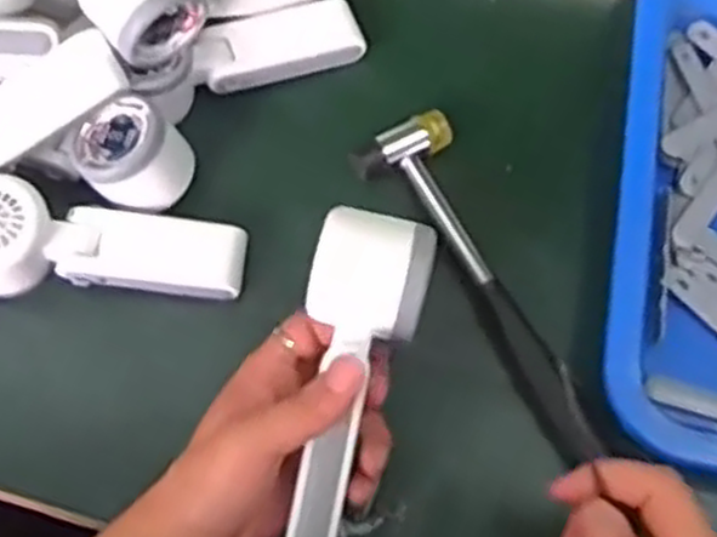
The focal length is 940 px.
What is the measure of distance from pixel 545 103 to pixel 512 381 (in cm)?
18.3

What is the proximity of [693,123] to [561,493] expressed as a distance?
0.259 metres

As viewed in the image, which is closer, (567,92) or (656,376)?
(656,376)

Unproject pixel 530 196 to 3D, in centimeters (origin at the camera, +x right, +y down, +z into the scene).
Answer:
(10.3, -4.4, 57.2)

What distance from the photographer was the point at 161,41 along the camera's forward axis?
0.533 meters

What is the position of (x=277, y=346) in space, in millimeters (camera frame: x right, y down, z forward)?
(-42, 39, 479)

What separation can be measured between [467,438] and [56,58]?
31.0cm

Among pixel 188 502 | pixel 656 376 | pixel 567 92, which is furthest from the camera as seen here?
pixel 567 92

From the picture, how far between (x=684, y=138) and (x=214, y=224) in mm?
283

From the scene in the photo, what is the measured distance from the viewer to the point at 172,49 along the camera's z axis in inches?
21.48

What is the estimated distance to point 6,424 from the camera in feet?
1.775

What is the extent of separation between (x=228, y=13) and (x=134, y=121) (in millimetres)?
100

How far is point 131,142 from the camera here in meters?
0.528

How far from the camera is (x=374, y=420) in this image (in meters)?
0.471

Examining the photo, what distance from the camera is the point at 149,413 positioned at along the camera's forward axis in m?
0.549

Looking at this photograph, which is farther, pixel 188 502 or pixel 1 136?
pixel 1 136

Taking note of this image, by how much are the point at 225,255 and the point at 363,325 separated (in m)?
0.119

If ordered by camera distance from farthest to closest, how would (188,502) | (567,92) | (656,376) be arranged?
(567,92) → (656,376) → (188,502)

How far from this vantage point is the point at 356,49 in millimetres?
595

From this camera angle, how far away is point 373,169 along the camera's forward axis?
56.1 cm

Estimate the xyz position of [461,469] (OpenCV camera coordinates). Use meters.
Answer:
(0.054, 0.106, 0.515)

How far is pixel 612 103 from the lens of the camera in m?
0.584
